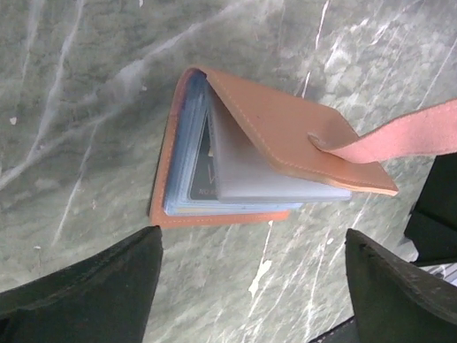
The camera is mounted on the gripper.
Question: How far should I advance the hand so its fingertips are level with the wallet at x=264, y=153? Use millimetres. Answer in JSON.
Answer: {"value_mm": 16}

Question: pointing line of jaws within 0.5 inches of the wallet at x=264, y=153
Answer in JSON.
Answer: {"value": false}

